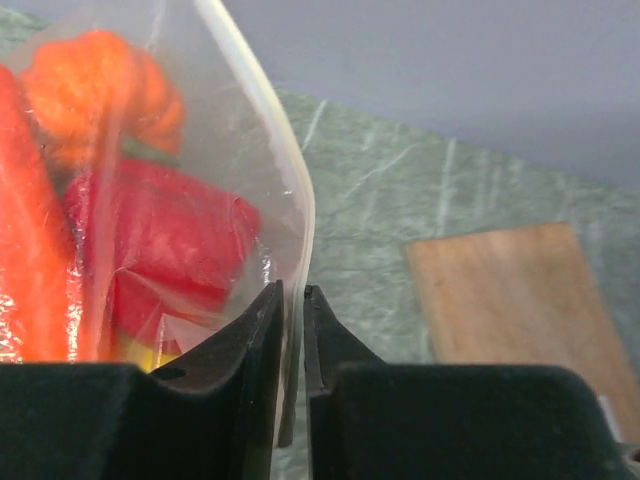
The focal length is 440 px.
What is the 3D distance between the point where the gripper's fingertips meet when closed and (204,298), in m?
0.052

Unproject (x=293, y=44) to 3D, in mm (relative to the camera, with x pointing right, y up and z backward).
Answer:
(-22, 157, -347)

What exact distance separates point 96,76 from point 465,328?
324 millimetres

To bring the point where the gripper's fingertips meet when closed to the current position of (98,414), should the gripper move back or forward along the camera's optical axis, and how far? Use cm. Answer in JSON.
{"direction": "back", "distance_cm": 11.8}

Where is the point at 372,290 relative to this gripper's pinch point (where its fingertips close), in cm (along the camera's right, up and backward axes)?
(5.2, -2.3, -20.6)

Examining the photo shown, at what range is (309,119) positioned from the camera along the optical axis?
0.387m

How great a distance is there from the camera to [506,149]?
19.01 inches

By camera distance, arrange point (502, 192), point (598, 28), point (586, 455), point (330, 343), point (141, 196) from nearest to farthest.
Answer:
point (586, 455)
point (330, 343)
point (141, 196)
point (598, 28)
point (502, 192)

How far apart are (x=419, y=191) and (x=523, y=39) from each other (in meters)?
0.149

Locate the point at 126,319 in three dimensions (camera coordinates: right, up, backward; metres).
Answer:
(-0.078, -0.032, -0.172)

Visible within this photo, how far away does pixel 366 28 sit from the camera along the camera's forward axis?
33.3cm

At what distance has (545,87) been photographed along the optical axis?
398 mm

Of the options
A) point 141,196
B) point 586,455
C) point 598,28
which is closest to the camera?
point 586,455

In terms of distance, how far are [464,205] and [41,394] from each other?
0.436 meters

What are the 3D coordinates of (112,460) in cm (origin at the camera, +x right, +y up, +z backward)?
(-1.6, -1.7, -3.3)

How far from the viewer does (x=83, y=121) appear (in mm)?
189

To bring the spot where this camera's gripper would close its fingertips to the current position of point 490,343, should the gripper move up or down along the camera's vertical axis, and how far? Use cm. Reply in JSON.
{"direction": "down", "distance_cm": 7.1}

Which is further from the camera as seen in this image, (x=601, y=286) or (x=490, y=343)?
(x=601, y=286)

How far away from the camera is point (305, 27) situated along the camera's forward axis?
332 millimetres

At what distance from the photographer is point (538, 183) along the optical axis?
19.56 inches

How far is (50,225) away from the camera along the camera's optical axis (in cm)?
16.9

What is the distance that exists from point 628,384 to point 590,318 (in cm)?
7.0

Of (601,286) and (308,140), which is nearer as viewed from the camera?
(308,140)

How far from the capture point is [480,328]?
378 millimetres

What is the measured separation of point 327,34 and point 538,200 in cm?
30.3

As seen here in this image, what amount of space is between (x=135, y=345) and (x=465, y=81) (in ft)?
1.153

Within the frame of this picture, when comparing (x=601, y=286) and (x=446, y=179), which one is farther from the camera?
(x=601, y=286)
